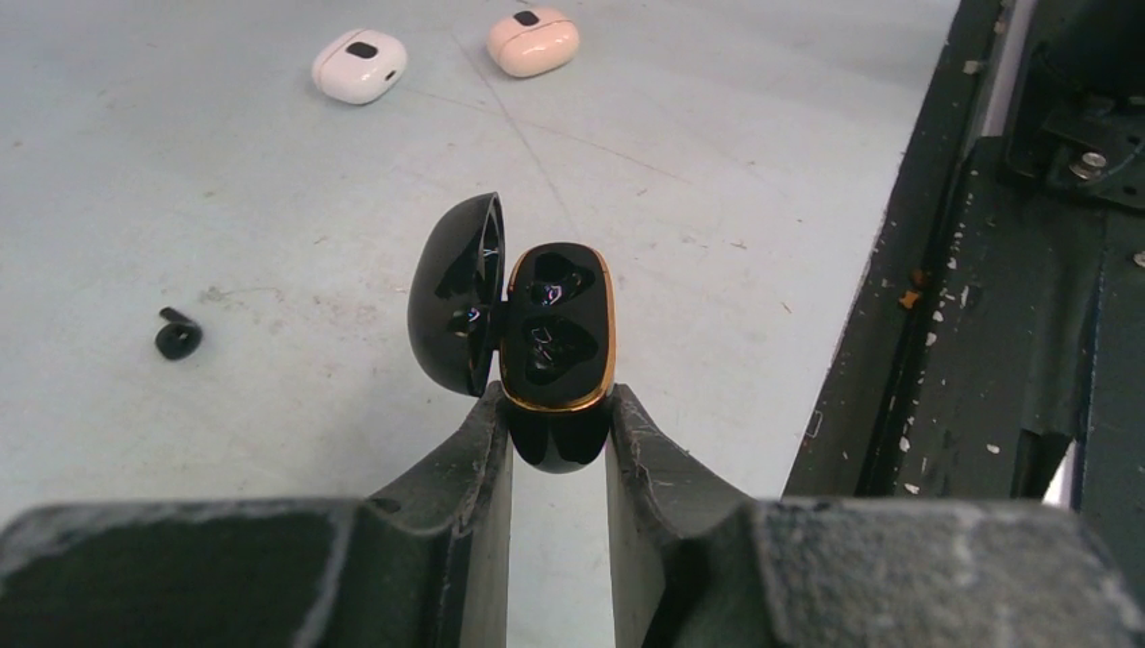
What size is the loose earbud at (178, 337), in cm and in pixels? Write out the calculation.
True span ≈ 2.1 cm
Edge pixels: (175, 359), (183, 314)
Span in pixels = √((183 − 175)² + (359 − 314)²) = 46 px
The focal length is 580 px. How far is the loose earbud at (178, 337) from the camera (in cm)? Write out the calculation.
Depth = focal length × true span / span in pixels = 580 × 2.1 / 46 = 26.5 cm
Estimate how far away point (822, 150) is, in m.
0.316
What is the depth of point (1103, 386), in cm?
23.1
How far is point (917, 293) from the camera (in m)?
0.278
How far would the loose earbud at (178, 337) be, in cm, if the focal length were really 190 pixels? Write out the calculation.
Depth = focal length × true span / span in pixels = 190 × 2.1 / 46 = 8.7 cm
